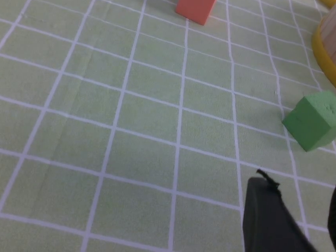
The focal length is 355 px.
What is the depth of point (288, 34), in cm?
43.1
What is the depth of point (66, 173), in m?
0.217
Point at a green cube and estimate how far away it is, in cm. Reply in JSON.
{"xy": [319, 120], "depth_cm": 28.4}
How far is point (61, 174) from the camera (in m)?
0.215
